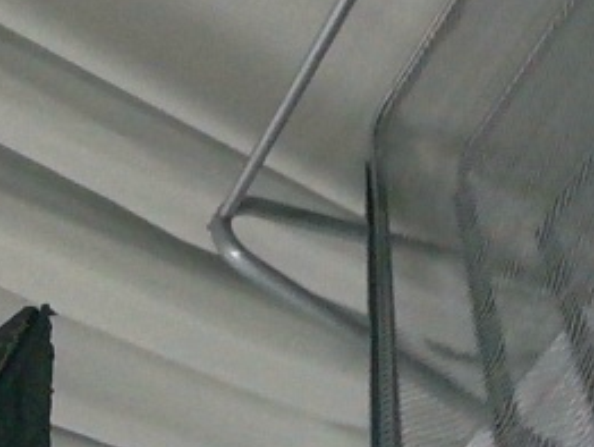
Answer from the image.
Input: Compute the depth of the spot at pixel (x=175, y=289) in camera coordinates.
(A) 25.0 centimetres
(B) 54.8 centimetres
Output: (B) 54.8 centimetres
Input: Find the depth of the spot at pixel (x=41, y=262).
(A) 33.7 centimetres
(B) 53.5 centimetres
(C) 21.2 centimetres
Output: (B) 53.5 centimetres
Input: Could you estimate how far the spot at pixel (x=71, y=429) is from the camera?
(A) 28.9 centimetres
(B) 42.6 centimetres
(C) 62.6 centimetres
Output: (C) 62.6 centimetres
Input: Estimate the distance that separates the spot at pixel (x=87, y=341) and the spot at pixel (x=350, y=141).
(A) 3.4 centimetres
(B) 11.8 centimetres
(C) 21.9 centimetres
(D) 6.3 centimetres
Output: (C) 21.9 centimetres
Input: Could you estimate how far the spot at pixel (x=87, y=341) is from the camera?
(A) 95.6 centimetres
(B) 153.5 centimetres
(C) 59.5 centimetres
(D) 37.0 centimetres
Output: (C) 59.5 centimetres
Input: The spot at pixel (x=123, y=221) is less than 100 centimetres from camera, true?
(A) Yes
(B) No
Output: (A) Yes
